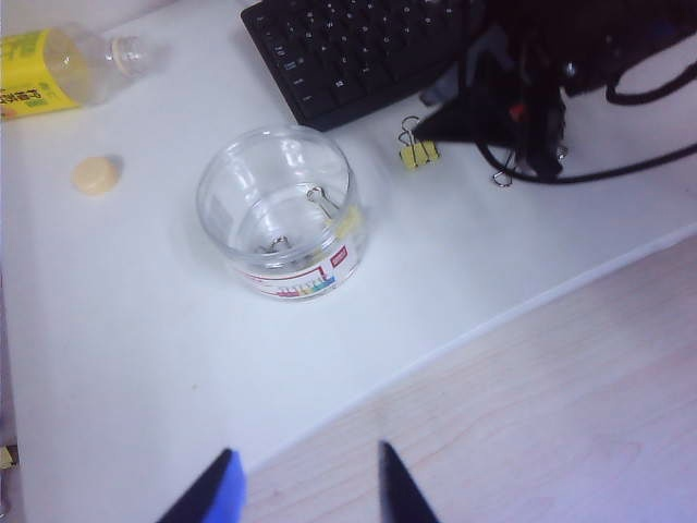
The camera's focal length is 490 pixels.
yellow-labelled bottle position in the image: [49, 74]
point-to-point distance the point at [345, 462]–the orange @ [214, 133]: Not in the image
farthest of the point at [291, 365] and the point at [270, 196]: The point at [270, 196]
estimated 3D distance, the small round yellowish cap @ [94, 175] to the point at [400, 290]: 27 centimeters
